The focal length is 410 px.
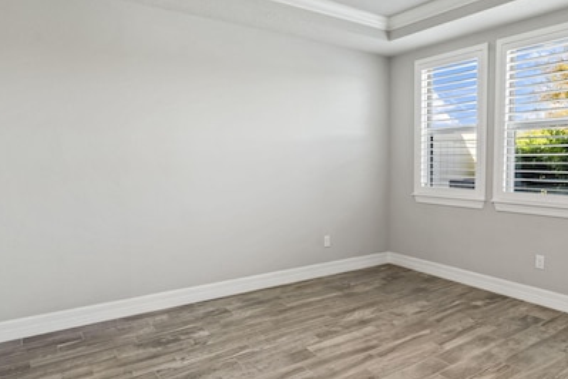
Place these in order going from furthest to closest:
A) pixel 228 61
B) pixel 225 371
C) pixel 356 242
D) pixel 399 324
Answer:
pixel 356 242 > pixel 228 61 > pixel 399 324 > pixel 225 371

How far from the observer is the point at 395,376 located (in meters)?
2.55

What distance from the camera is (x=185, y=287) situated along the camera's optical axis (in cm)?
399

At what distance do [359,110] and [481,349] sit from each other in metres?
2.90

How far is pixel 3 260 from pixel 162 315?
1.20 metres

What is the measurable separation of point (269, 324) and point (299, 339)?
1.26 feet

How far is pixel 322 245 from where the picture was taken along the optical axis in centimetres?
465

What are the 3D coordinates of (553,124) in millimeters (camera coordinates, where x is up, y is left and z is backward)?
(567, -2389, -3253)

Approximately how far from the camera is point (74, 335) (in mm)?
3431

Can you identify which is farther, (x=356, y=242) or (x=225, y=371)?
(x=356, y=242)

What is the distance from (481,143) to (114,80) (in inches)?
135

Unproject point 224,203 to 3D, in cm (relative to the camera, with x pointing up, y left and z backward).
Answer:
(-11, 54, -409)

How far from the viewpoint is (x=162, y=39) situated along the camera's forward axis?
3.66 m

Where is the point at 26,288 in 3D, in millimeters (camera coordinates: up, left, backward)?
(-692, 1843, -3434)

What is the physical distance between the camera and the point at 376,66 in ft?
15.8

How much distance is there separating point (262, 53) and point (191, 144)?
1.16 m

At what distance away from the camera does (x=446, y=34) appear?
391cm

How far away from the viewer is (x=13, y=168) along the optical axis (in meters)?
3.32

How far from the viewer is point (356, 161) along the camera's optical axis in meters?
4.81

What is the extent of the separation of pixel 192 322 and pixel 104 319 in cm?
71

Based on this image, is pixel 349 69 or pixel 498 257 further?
pixel 349 69

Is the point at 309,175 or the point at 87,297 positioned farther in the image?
the point at 309,175

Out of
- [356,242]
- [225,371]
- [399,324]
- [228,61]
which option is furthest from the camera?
[356,242]
